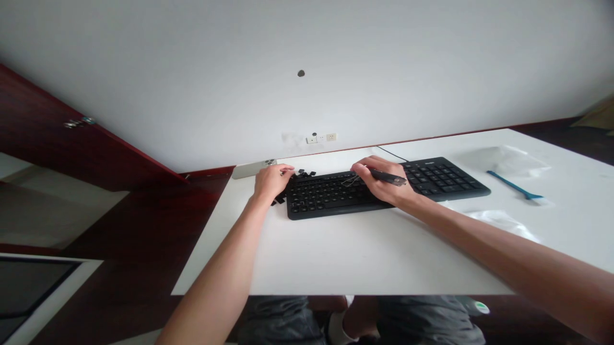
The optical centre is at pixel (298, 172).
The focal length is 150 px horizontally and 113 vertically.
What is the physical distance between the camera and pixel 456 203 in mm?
291

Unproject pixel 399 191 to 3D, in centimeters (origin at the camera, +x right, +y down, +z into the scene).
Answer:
(18.0, 4.5, 26.4)

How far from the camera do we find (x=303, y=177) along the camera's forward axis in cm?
44.1

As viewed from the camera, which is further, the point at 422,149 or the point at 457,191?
the point at 422,149

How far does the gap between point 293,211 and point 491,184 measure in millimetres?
435

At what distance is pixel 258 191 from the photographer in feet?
1.085

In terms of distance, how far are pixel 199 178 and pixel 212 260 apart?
6.447ft

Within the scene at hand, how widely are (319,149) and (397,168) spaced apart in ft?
4.067

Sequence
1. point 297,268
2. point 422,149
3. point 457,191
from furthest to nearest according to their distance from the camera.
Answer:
point 422,149 → point 457,191 → point 297,268

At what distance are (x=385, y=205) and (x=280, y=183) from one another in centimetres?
24.2

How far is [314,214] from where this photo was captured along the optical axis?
33.6 centimetres

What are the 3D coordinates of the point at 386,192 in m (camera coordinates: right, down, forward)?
(0.157, 0.048, 0.266)

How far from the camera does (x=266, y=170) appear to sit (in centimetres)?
35.5

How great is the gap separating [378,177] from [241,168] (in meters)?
0.440

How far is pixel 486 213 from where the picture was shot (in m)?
0.275

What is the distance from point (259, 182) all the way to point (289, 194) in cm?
9.3

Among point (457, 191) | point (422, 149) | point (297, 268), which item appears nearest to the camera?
point (297, 268)

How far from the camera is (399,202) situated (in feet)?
0.883

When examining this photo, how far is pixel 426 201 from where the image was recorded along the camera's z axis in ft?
0.846

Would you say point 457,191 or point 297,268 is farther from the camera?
point 457,191

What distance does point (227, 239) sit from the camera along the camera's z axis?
27.1 cm

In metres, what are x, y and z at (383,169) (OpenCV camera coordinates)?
(0.155, -0.006, 0.270)
